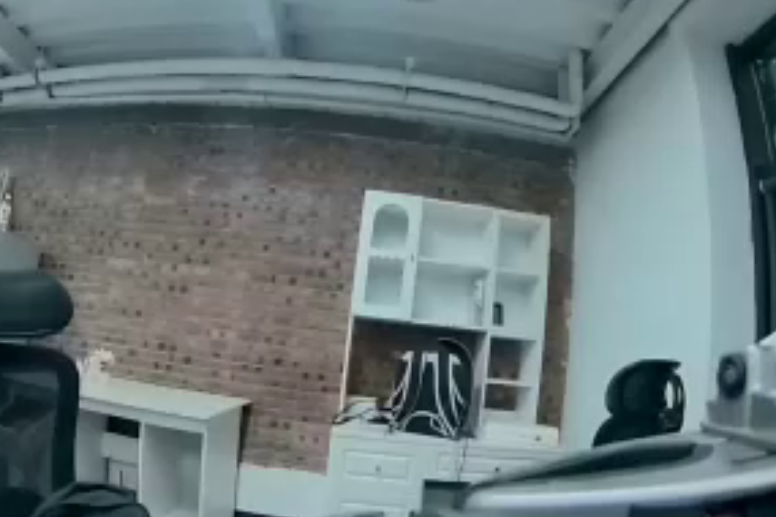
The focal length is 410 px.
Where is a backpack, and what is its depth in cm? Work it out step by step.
Location: (434, 393)
Opposite edges: (400, 381), (470, 392)
Apparent span = sqrt((470 - 400)^2 + (392 - 381)^2) = 71 px
Actual span: about 29.7 cm
Depth = focal length * actual span / apparent span = 410 * 29.7 / 71 = 171.5 cm
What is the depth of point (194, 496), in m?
2.00
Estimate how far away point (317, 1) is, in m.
1.84
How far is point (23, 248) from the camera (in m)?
1.96
